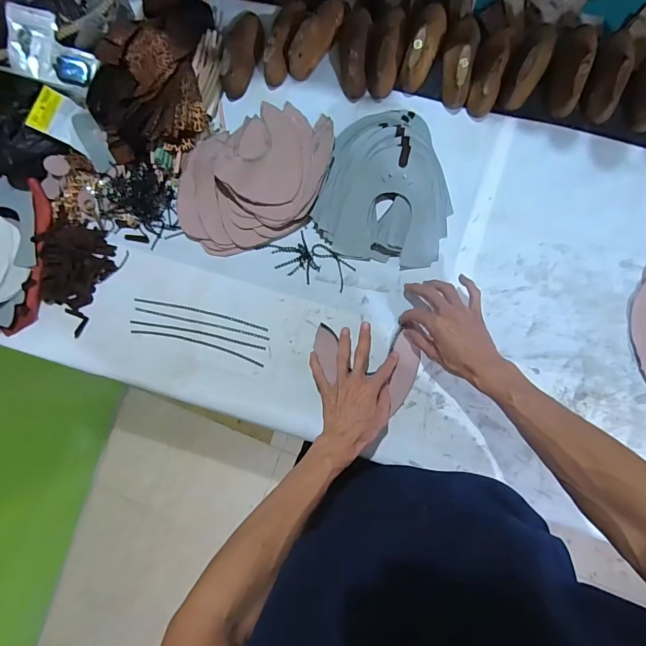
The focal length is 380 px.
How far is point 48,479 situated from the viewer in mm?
1481

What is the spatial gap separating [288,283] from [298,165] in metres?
0.193

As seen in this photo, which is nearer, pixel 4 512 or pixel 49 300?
pixel 49 300

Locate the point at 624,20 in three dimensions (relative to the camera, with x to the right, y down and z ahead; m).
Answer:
(0.558, -0.559, 0.729)

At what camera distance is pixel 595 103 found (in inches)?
22.46

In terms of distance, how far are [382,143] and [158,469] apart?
1.401 m

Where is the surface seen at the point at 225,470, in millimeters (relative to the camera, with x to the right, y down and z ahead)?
(-377, 573, 1454)

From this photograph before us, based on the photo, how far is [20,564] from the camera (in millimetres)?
1404

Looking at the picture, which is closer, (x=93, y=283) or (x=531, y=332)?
(x=531, y=332)

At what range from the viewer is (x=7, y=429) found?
1292mm

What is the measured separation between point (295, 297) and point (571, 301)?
424mm

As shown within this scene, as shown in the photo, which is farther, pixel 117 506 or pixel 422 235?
pixel 117 506

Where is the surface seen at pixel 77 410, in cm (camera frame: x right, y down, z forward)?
(-101.1, 36.0, 154.5)

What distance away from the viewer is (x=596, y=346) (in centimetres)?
57.2

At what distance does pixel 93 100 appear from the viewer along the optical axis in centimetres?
61.5

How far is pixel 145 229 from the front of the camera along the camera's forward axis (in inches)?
26.07

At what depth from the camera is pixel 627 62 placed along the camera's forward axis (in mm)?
534

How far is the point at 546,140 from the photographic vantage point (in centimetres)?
59.8

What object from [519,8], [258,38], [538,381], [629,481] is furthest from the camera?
[519,8]

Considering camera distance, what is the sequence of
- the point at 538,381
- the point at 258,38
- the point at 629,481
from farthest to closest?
the point at 258,38 > the point at 538,381 > the point at 629,481

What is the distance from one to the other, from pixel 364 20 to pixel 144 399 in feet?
4.357

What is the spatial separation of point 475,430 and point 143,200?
0.657 meters

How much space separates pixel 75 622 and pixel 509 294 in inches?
77.16
